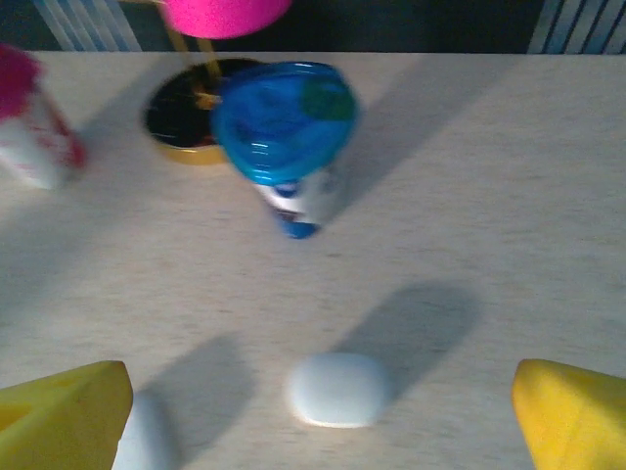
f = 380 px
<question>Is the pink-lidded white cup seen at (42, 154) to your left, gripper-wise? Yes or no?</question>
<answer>Yes</answer>
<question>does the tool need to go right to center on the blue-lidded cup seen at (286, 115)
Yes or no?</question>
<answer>No</answer>
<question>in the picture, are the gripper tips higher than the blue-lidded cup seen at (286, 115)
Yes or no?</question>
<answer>No</answer>
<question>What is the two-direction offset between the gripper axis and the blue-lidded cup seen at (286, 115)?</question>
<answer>Left 0.8 inches and up 1.4 inches</answer>
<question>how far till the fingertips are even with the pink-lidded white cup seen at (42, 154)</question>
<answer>11.0 inches</answer>
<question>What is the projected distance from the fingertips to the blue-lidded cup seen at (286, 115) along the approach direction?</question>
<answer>7.4 inches</answer>
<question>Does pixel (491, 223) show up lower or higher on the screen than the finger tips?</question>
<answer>Higher</answer>
